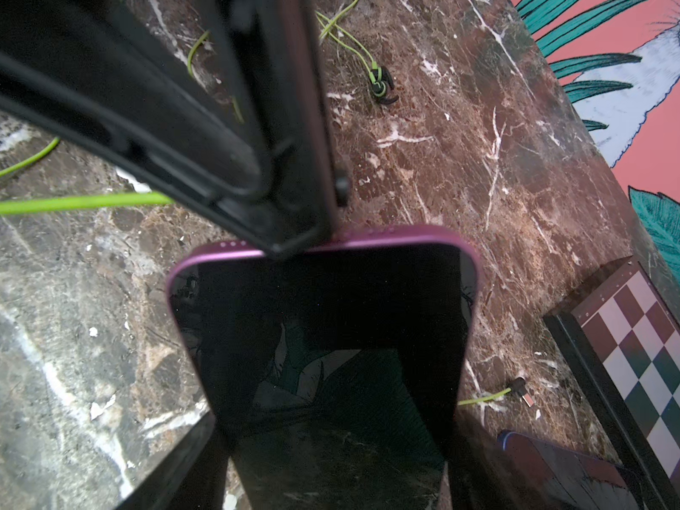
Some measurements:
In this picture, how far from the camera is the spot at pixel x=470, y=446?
Around 0.075 m.
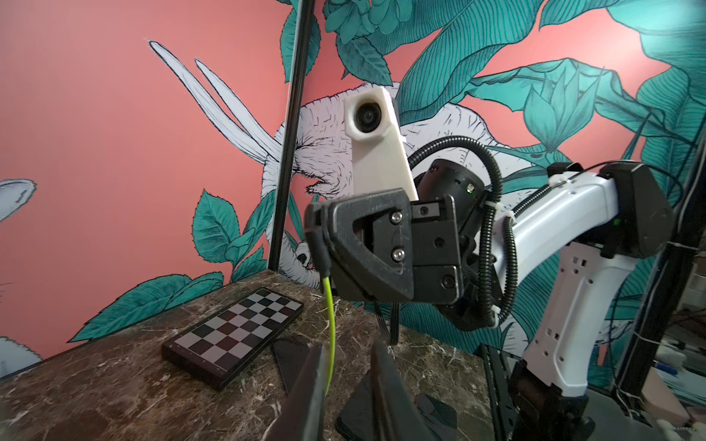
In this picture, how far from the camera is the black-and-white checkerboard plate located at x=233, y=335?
Around 0.506 m.
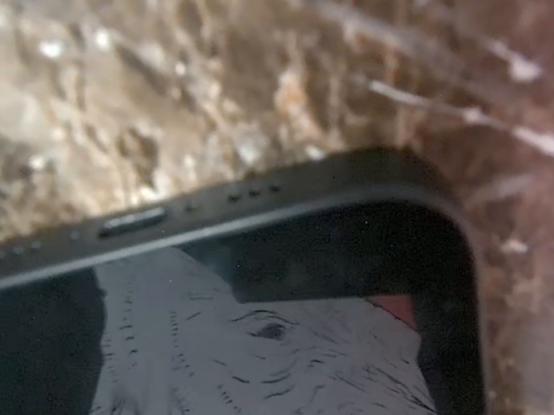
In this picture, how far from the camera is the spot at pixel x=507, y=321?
Around 0.075 m.
